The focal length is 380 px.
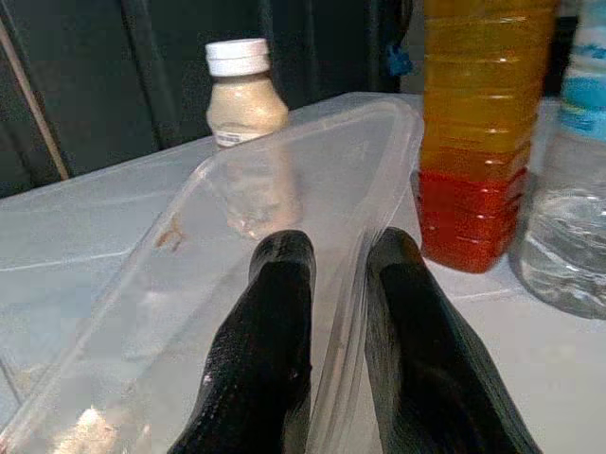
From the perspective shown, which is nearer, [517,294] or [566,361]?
[566,361]

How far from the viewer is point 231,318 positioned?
7.0 centimetres

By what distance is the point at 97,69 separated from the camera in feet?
1.511

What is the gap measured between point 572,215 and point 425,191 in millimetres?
74

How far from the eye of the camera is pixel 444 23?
18.1 cm

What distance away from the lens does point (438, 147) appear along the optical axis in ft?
0.696

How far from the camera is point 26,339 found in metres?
0.207

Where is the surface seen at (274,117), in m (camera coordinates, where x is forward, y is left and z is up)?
(0.239, 0.018, 0.065)

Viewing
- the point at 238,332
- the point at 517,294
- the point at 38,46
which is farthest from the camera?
the point at 38,46

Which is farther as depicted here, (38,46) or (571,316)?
(38,46)

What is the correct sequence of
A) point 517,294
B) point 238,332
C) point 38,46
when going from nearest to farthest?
point 238,332, point 517,294, point 38,46

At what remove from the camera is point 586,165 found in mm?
174

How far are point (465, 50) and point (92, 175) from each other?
40.8cm

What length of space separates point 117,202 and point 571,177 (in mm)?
359

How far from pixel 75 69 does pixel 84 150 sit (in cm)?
9.4

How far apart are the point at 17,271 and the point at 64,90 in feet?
0.854

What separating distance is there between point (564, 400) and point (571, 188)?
95 millimetres

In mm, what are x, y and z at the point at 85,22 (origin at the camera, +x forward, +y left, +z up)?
(440, 249, 229)

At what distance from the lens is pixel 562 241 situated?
193 millimetres

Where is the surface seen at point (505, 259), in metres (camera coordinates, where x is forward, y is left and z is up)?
(0.241, -0.127, -0.024)

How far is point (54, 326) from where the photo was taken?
214 millimetres

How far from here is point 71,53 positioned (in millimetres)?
438

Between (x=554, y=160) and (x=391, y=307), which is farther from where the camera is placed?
(x=554, y=160)
